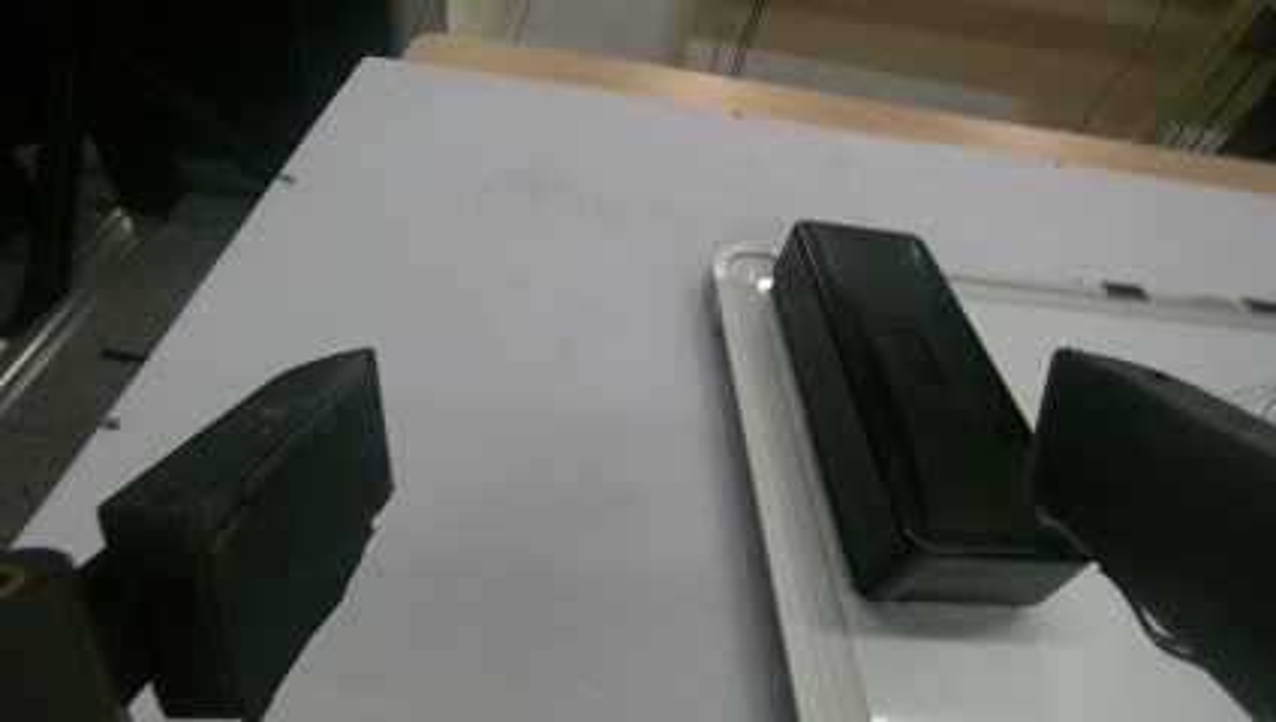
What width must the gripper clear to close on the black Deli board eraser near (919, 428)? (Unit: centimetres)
5.4 centimeters
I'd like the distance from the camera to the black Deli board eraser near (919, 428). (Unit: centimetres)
16.3 centimeters
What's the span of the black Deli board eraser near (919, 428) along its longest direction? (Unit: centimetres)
12.4 centimeters
